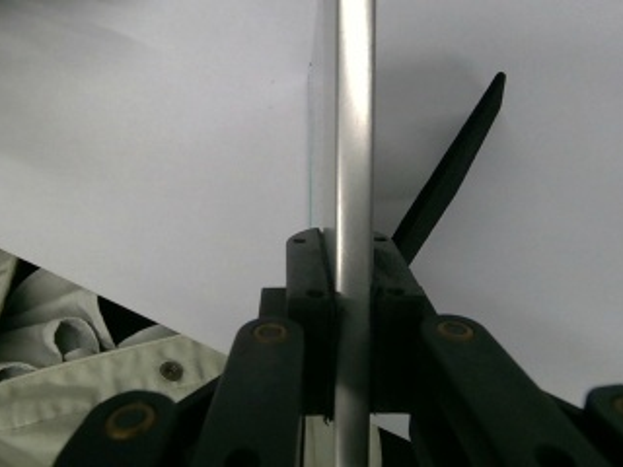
[request] Looking at this photo, what's the depth of point [133, 370]?
[reply] I'd estimate 324 mm.
[request] Measure point [435, 413] to the black stand leg at [452, 166], straight line.
[reply] Looks like 158 mm.
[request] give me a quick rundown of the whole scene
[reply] A black gripper has its jaws on either side of a long silver bar or edge, over a plain white surface. A slim black piece sticks out at an angle on the right. Some beige and pale grey fabric is visible at the lower left.
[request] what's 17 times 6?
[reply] 17 times 6 is 102.
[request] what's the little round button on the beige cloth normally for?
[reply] Fastening fabric together
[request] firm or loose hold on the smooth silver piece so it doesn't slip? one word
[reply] Firm
